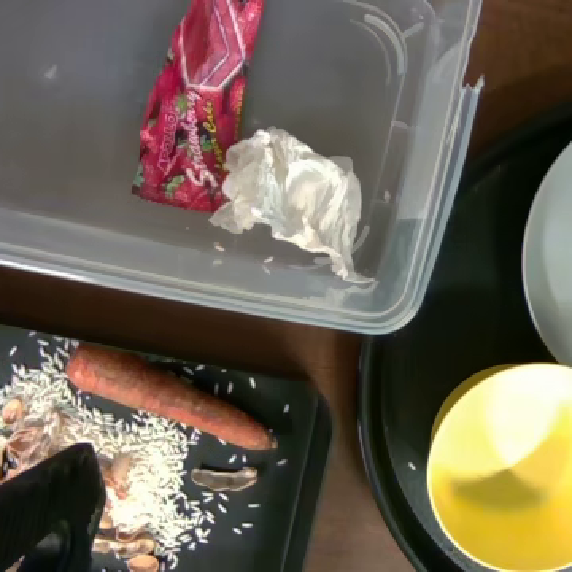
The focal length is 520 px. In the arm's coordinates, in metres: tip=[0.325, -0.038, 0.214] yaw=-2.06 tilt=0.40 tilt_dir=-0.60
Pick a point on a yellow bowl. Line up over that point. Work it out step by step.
Yellow bowl: at (526, 428)
Going straight down, the gripper lands at: (338, 320)
Error right in the picture ≈ 0.120 m
Error up in the picture ≈ -0.068 m
Picture right, in the arm's axes = (cos(yaw), sin(yaw)) = (cos(-2.06), sin(-2.06)) = (-0.470, -0.883)
Picture up, in the arm's axes = (-sin(yaw), cos(yaw)) = (0.883, -0.470)
Move = error right · picture right + error up · picture up = 0.120 · (-0.470, -0.883) + (-0.068) · (0.883, -0.470) = (-0.116, -0.074) m
New position = tip + move = (0.325, -0.038) + (-0.116, -0.074) = (0.209, -0.112) m
Length of the move = √((-0.116)² + (-0.074)²) = 0.138 m
Lined up already (within 0.02 m)? 0.138 ≥ 0.02, so no
